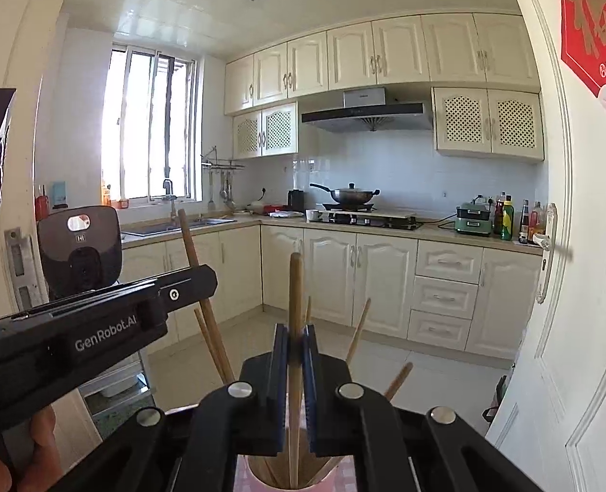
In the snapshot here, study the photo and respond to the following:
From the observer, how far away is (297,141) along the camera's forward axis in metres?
2.288

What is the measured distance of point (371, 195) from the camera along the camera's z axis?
6.810 ft

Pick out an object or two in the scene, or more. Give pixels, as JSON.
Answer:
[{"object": "chopstick", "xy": [295, 283]}]

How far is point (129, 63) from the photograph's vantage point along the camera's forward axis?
1.696 m

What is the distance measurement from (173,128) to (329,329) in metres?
2.080

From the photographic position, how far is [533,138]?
4.403 feet

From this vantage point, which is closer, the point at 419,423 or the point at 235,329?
the point at 419,423

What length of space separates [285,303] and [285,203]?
0.971m

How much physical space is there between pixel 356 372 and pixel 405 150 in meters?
1.624

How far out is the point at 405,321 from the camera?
1.776 meters

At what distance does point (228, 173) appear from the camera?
267.7cm

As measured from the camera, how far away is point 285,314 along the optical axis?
2303 mm

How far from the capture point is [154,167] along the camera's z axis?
2118mm

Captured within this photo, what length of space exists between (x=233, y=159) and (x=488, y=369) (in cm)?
268.8

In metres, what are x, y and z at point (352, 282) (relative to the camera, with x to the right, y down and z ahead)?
(0.327, 0.240, 1.945)

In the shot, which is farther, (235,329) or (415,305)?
(235,329)

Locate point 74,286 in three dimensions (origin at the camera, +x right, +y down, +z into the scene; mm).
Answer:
(-653, 109, 658)
